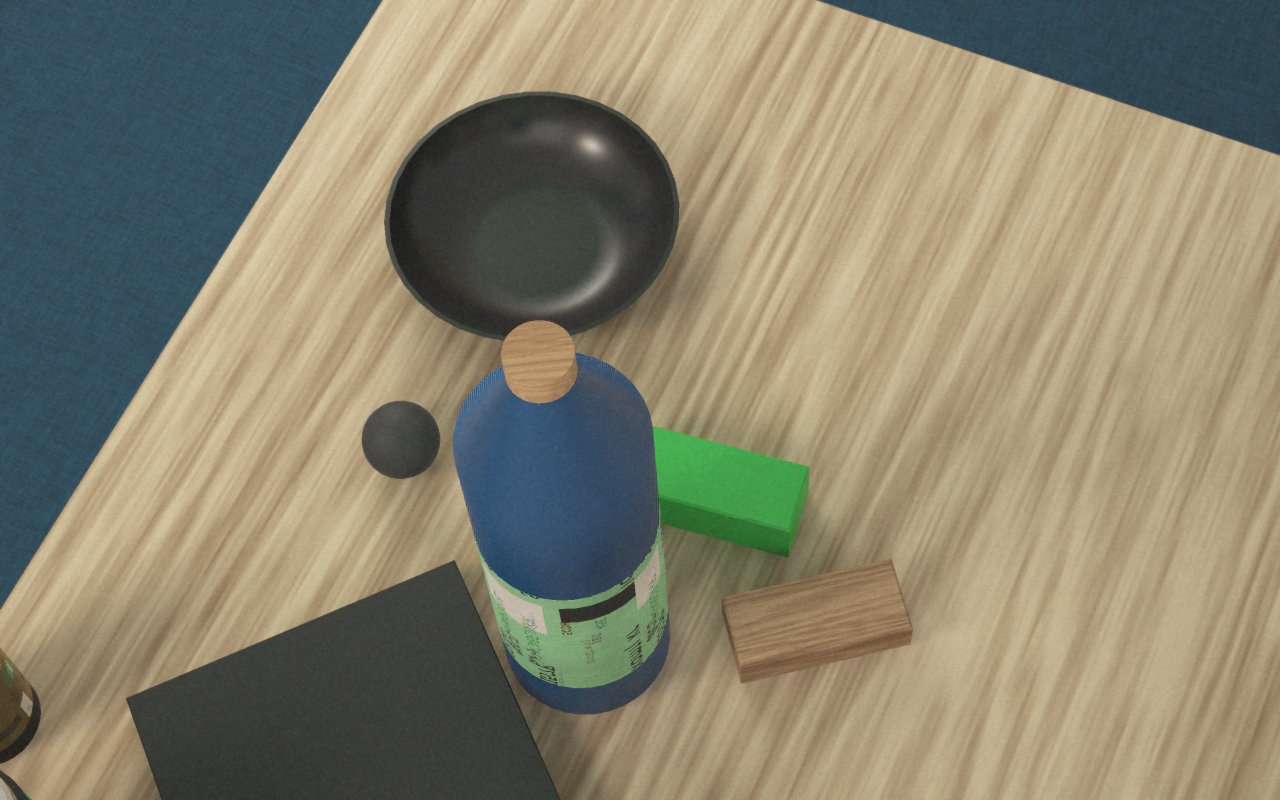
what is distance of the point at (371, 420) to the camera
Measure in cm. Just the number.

120

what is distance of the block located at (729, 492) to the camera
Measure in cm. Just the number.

117

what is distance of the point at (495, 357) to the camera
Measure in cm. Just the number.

125

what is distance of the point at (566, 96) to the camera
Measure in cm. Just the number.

129

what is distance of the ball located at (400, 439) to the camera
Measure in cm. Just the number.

119

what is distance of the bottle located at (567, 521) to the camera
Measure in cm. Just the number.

94

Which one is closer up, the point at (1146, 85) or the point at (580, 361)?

point at (580, 361)

